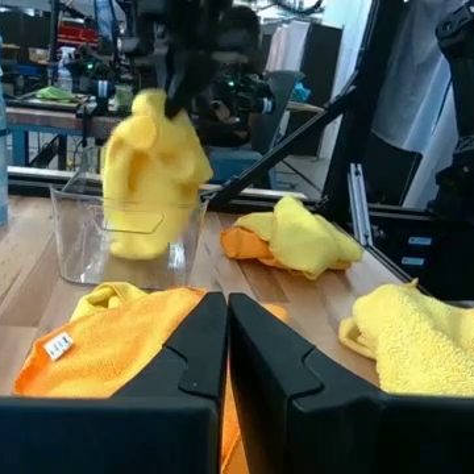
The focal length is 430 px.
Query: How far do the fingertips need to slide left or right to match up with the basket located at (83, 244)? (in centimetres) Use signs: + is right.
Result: -12.8
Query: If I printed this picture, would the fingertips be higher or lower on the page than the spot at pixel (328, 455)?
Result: higher
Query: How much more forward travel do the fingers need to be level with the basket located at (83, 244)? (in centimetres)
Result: 33.5
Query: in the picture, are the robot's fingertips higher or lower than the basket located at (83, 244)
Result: lower
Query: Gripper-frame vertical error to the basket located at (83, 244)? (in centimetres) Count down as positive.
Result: 10.6
